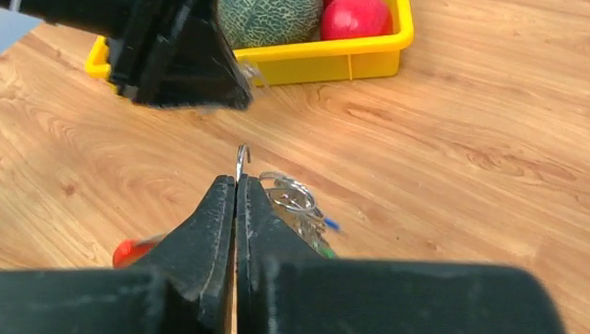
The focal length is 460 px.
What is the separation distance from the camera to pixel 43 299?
1.24 inches

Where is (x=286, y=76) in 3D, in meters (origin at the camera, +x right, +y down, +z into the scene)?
(-0.010, -0.102, 0.516)

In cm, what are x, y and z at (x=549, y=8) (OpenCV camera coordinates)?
(28.2, -17.9, 53.9)

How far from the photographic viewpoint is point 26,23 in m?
0.722

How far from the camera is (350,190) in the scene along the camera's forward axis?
440 mm

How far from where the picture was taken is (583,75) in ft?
1.562

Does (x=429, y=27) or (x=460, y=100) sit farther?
(x=429, y=27)

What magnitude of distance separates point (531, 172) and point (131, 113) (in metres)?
0.426

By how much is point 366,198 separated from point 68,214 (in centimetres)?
30.8

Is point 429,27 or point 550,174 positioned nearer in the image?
point 550,174

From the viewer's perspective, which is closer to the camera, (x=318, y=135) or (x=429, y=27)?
(x=318, y=135)

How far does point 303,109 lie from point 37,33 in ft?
1.614

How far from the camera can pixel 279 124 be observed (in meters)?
0.499

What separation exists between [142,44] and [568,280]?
0.343 metres

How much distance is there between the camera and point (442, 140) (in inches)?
17.97

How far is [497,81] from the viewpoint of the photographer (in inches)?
19.24

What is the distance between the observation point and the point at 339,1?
48.2 cm

